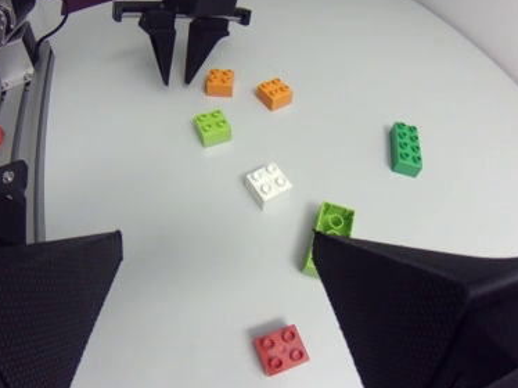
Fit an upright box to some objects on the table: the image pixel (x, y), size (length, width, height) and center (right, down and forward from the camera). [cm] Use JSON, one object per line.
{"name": "white toy brick", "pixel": [266, 183], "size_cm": [3.3, 3.1, 2.2], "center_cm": [0.7, -0.5, 29.2]}
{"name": "lime green toy brick", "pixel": [212, 128], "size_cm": [3.2, 3.1, 2.3], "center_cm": [-4.9, -6.7, 32.6]}

